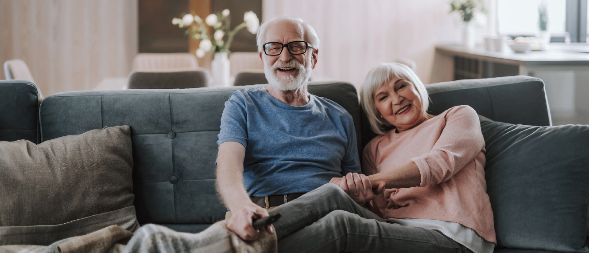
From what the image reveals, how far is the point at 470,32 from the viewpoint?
4.34 metres

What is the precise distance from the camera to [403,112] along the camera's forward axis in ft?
5.26

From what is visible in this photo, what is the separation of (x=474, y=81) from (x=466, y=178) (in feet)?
1.94

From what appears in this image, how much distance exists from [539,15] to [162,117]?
378 cm

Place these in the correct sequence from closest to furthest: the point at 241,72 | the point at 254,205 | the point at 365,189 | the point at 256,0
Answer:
the point at 254,205 → the point at 365,189 → the point at 241,72 → the point at 256,0

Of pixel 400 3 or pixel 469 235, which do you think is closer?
pixel 469 235

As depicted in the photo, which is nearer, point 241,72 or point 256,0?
point 241,72

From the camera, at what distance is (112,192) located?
143cm

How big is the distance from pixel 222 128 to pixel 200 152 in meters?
0.20

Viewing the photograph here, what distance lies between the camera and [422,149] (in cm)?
150

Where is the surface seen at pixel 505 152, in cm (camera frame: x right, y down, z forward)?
(72, 9, 149)

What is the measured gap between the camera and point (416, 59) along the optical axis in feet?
15.8

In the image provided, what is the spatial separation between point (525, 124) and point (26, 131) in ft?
6.22

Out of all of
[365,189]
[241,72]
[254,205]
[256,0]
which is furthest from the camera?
[256,0]

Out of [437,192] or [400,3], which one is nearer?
[437,192]

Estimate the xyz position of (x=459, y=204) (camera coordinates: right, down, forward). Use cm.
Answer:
(51, 24, 135)

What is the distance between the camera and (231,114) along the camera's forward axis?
149 cm

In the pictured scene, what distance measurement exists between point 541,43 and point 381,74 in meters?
2.69

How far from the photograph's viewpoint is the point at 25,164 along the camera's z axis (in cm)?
133

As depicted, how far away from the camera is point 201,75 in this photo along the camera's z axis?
2506 millimetres

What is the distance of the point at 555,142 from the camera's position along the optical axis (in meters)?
1.42

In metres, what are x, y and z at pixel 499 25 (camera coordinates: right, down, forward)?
(2.22, -1.09, 4.73)

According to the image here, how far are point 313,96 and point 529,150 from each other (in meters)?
0.77
